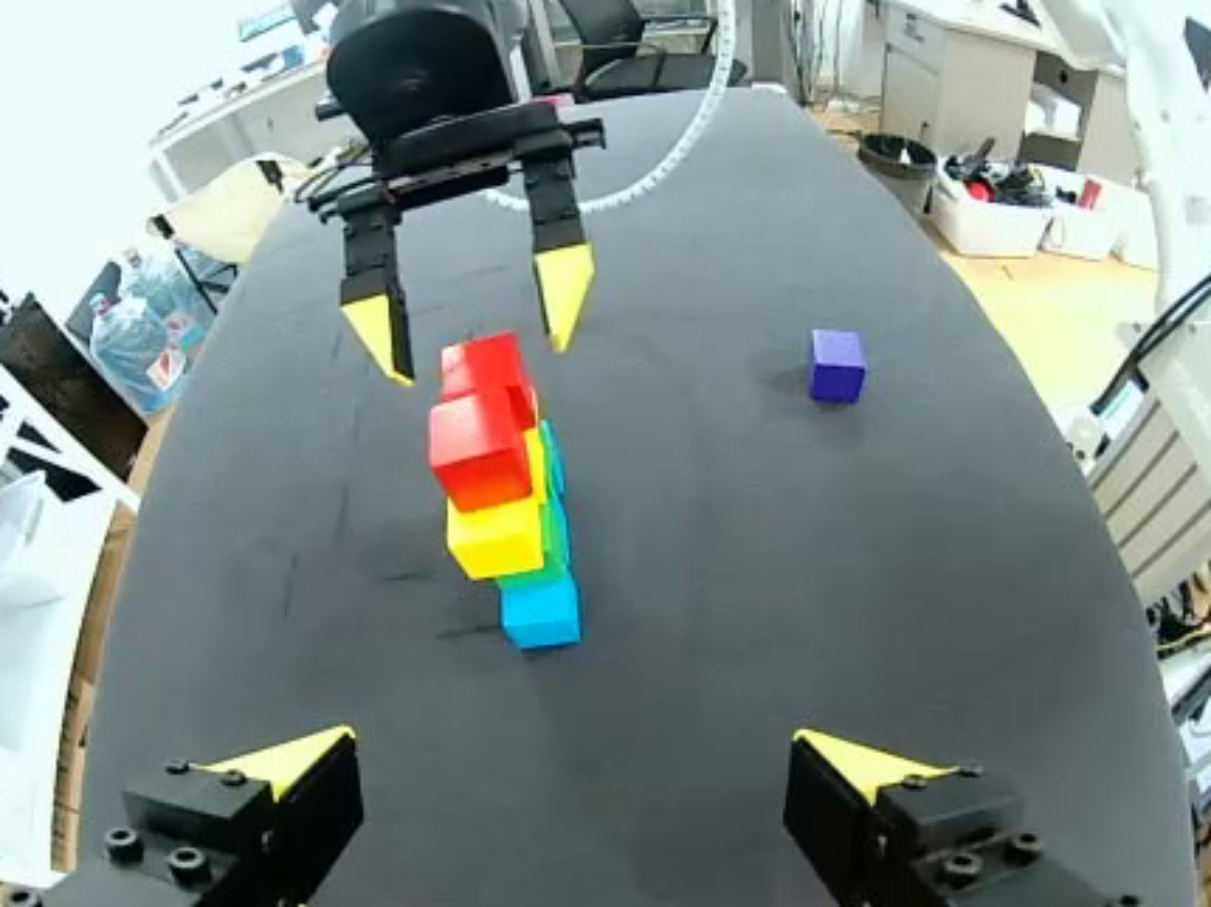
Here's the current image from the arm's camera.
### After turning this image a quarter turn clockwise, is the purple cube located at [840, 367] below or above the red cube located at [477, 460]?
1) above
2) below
2

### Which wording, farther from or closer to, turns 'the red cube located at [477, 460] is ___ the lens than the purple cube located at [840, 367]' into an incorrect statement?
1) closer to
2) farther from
2

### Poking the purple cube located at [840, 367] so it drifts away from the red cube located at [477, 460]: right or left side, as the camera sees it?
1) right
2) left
2

